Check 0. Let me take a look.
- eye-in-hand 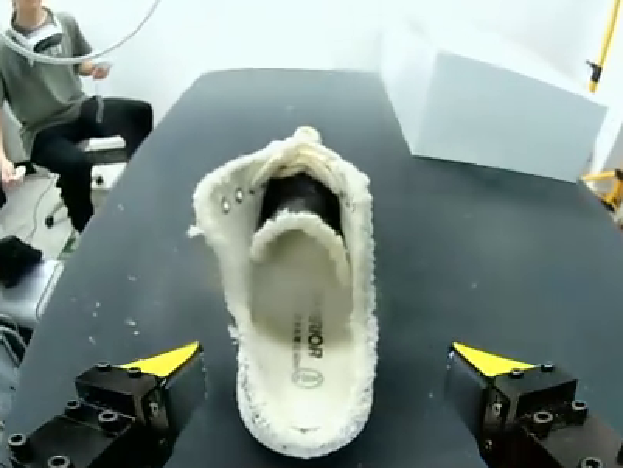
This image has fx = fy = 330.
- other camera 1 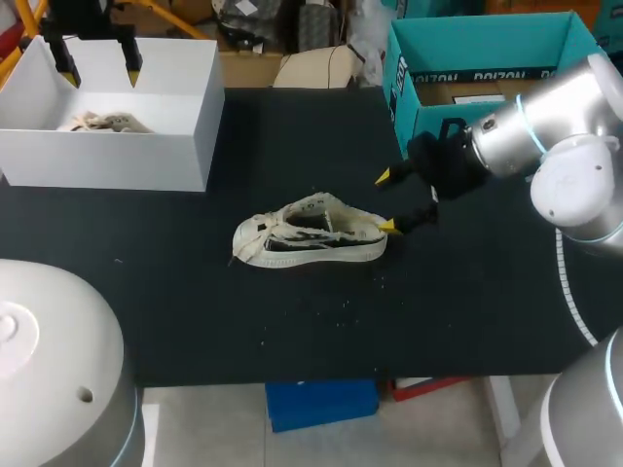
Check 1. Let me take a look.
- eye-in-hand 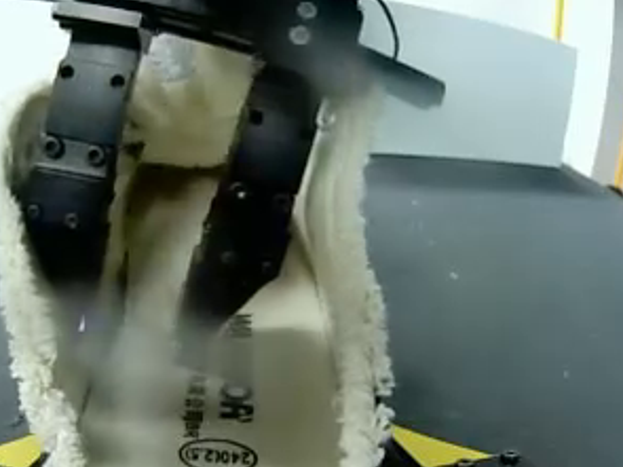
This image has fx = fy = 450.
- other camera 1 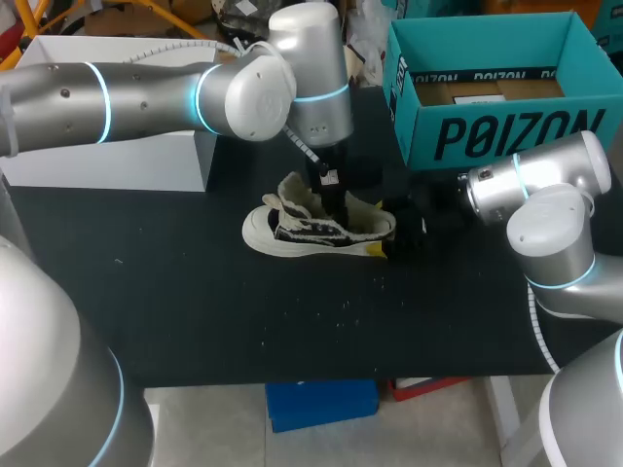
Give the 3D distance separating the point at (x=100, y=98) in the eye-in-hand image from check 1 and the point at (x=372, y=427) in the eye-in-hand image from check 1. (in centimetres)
9.9

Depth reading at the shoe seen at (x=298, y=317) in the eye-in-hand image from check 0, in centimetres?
19.9

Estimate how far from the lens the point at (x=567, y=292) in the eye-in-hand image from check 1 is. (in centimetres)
21.8

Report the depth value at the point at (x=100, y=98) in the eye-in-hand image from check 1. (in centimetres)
10.0

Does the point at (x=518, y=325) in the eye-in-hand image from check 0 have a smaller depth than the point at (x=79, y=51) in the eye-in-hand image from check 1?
no

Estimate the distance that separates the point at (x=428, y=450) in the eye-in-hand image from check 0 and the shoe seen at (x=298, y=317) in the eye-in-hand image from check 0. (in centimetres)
11.6

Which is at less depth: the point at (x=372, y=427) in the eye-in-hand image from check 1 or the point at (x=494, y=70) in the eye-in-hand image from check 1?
point at (x=372, y=427) in the eye-in-hand image from check 1

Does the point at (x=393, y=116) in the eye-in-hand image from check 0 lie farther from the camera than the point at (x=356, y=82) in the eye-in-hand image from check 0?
no

